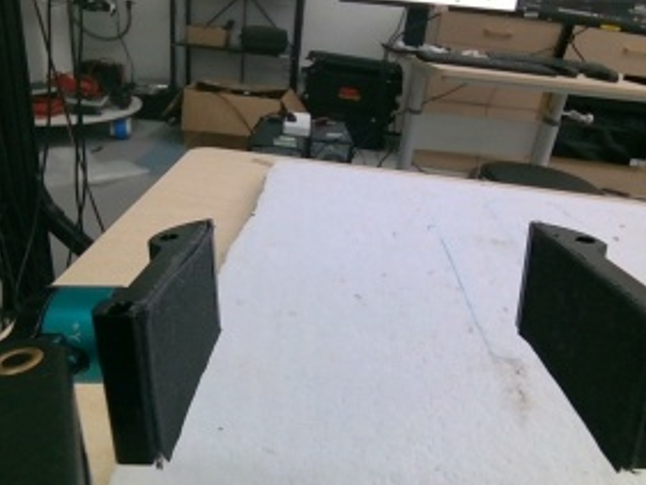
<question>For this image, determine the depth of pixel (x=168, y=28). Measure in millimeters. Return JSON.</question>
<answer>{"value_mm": 3025}</answer>
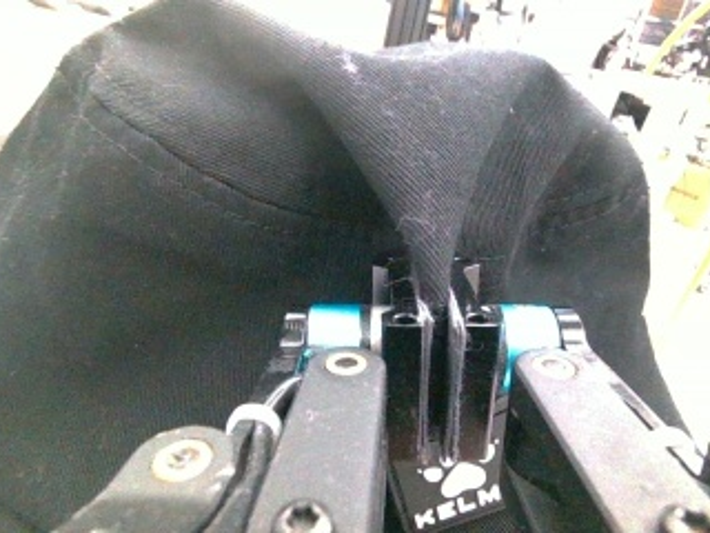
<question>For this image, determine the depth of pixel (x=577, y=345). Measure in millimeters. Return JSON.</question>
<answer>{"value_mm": 84}</answer>
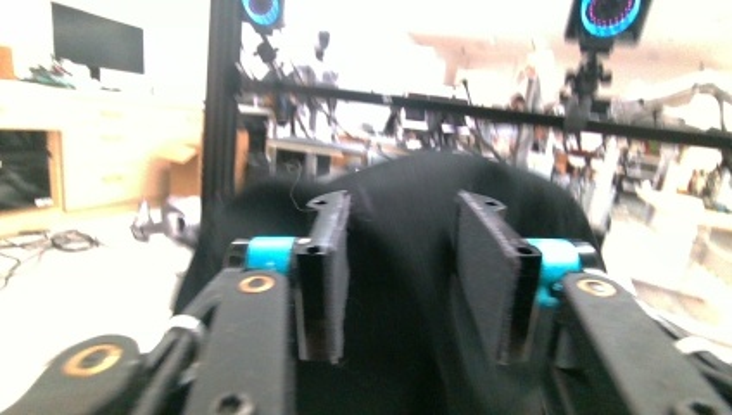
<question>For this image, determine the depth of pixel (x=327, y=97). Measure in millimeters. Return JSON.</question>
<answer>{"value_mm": 1158}</answer>
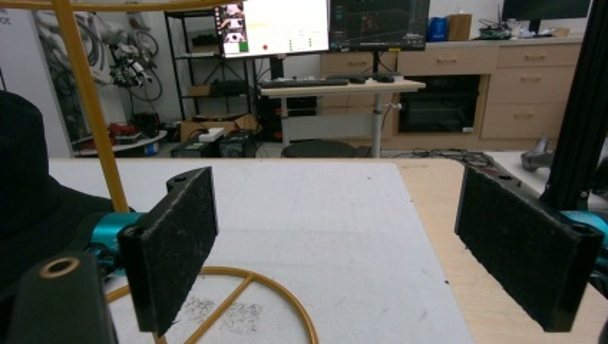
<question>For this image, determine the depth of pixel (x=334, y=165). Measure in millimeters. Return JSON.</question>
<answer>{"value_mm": 456}</answer>
